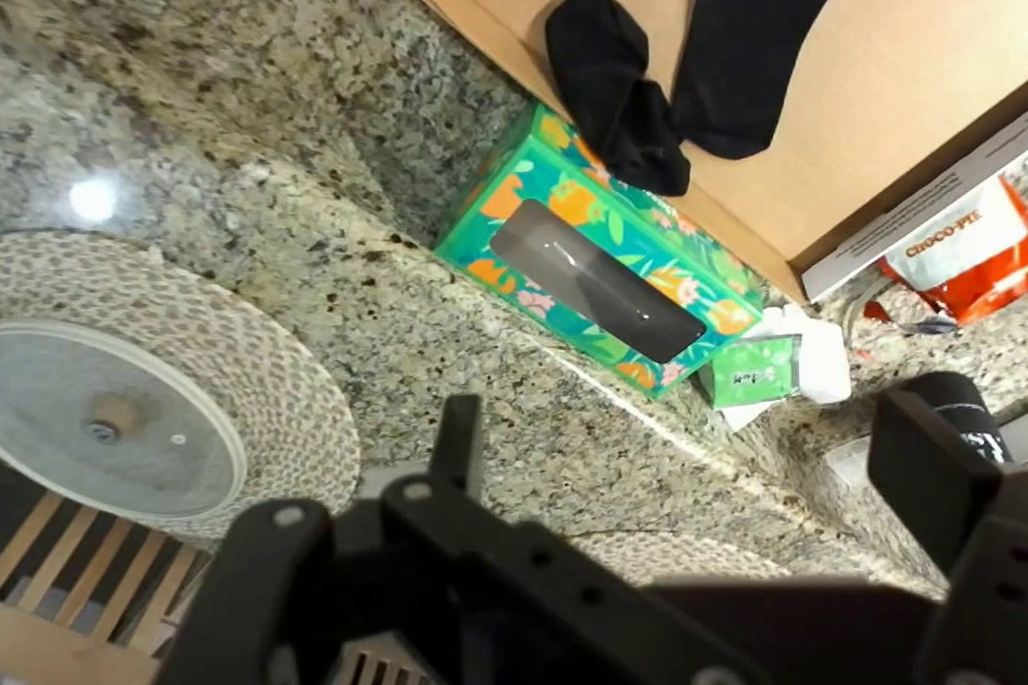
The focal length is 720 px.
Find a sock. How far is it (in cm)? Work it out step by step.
Pixel: (745, 37)
Endpoints: (682, 56), (788, 80)
Span in the image = √((788 − 682)² + (80 − 56)²) = 109 px
Physical span ≈ 7.5 cm
Distance = focal length × physical span / span in the image = 720 × 7.5 / 109 = 49.5 cm
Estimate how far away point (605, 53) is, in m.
0.488
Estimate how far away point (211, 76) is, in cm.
50.8
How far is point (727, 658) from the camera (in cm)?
7.2
